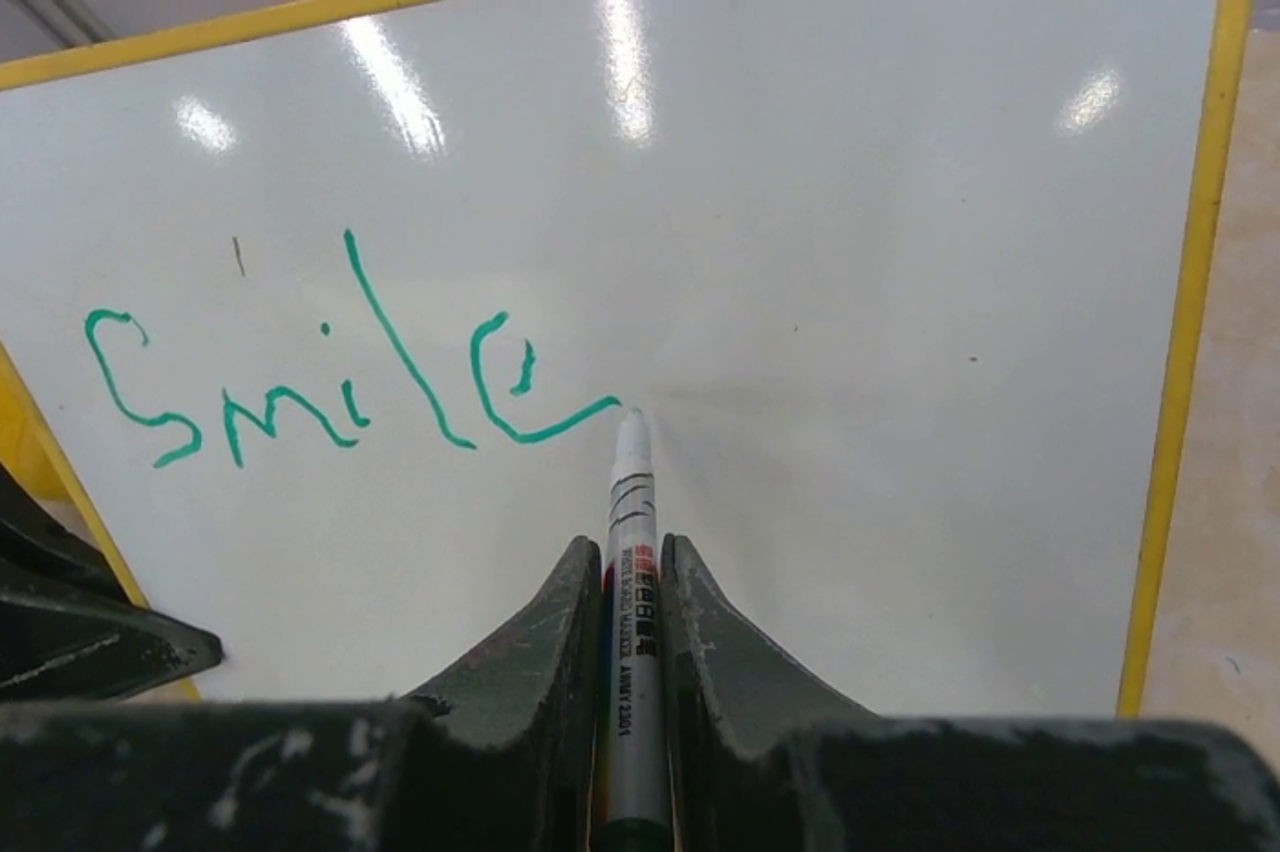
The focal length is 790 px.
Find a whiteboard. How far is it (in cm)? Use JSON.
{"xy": [810, 214], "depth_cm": 18.6}
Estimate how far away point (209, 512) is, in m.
0.27
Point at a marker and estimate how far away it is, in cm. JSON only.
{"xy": [633, 836], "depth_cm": 8.8}
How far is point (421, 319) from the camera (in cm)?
21.9
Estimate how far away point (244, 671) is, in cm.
30.8
